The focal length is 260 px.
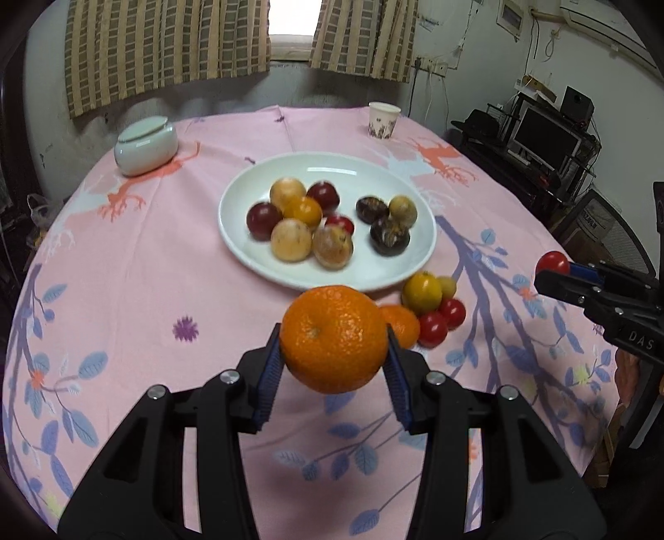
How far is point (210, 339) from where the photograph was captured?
0.194 metres

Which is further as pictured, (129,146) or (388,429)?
(129,146)

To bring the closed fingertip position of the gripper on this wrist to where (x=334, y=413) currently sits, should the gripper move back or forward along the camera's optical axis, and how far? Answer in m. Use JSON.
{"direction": "forward", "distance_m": 0.037}

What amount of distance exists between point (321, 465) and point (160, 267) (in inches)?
9.61

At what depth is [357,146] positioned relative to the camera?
484 millimetres

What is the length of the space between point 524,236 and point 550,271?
0.981 feet

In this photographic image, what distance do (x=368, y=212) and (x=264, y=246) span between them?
0.128 meters

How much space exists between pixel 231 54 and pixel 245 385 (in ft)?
3.479

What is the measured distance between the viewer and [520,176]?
952 mm

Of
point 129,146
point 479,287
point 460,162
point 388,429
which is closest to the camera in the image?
point 388,429

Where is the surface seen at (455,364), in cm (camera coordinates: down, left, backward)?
(9.3, -11.5, -20.3)

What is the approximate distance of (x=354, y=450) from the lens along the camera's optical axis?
0.149 meters

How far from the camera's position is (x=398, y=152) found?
1.609ft

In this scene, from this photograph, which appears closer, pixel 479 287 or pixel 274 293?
pixel 274 293

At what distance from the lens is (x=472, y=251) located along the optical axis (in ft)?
1.037

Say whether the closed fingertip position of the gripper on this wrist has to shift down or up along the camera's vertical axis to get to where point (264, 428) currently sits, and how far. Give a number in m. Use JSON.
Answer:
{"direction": "down", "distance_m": 0.084}

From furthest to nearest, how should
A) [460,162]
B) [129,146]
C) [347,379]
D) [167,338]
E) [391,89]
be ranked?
[391,89]
[460,162]
[129,146]
[167,338]
[347,379]

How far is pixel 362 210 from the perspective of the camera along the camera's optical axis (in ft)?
0.993

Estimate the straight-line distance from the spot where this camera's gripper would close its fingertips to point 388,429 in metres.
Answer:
0.105

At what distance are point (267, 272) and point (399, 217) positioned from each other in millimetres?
170

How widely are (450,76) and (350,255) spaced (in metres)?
1.461

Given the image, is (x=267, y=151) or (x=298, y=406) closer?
(x=298, y=406)

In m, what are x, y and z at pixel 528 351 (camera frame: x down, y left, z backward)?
(0.099, -0.223, -0.212)

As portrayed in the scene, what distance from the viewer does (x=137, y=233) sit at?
0.256 metres

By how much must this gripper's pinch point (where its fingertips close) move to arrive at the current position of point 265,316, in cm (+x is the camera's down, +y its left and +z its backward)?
(1.2, 5.9, -8.8)

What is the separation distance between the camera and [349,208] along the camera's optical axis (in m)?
0.329

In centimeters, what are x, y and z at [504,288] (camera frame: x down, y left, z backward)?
(3.2, -22.3, -27.4)
